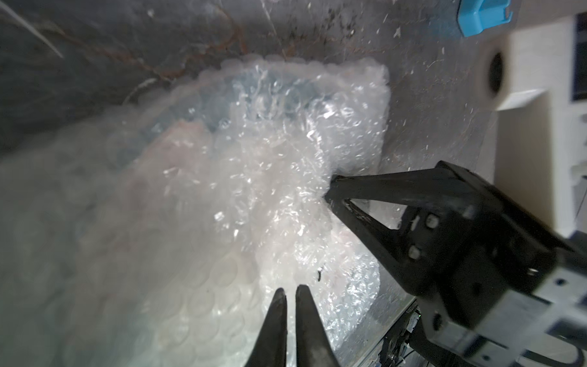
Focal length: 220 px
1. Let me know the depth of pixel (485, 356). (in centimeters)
Looks like 10.0cm.
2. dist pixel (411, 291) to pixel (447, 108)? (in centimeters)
Somewhere around 26.6cm.
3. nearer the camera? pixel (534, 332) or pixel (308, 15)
Pixel (534, 332), I think.
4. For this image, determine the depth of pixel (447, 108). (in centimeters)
I'd say 29.1cm.
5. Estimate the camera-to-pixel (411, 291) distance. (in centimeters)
The depth is 12.2cm.
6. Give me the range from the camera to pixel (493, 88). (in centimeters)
It's 10.0cm away.
